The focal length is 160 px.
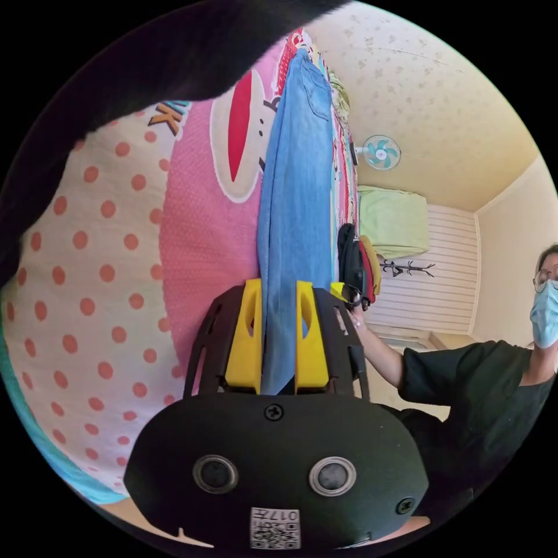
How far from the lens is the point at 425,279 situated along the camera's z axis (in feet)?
7.02

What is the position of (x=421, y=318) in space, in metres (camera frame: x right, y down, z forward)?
(2.438, 0.597, 2.229)

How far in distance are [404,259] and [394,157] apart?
1.74 m

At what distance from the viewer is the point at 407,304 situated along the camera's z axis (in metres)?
2.32

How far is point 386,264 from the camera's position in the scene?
233.3 cm

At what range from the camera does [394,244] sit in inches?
80.22

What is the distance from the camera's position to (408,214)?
1873 millimetres

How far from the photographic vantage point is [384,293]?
2.44 m

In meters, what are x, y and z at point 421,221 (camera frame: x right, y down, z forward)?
(2.084, -0.959, 1.833)

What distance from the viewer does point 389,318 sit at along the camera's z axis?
246.6 cm

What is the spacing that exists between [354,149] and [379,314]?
2.48 metres

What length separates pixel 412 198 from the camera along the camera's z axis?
1.81m

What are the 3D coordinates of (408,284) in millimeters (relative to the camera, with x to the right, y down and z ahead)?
(2106, -5, 2266)

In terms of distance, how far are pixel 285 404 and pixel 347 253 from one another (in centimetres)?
69.4

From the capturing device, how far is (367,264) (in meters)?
0.87
